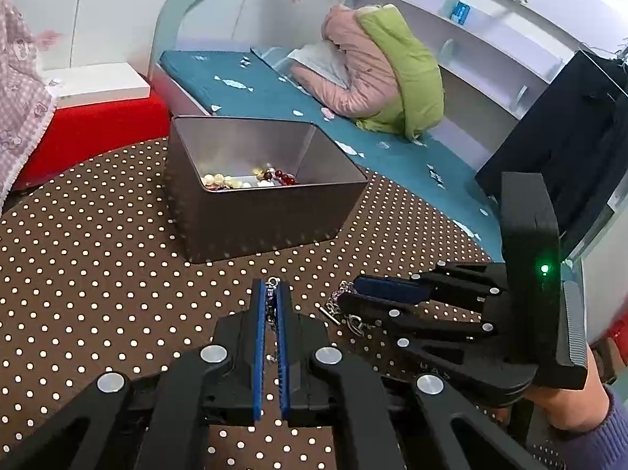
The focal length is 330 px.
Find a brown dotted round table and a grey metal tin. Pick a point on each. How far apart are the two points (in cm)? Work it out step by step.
Brown dotted round table: pixel (66, 292), depth: about 17.8 cm
Grey metal tin: pixel (264, 195), depth: about 21.2 cm
Offset across the image: about 14.2 cm
Depth offset = 21.2 - 17.8 = 3.4 cm
Straight-line distance = sqrt(offset across the image^2 + depth offset^2) = sqrt(14.2^2 + 3.4^2) = 14.6 cm
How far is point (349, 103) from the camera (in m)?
1.294
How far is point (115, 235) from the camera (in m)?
0.226
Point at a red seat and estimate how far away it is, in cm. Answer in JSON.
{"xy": [93, 131], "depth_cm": 104.2}
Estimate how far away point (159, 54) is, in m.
1.319
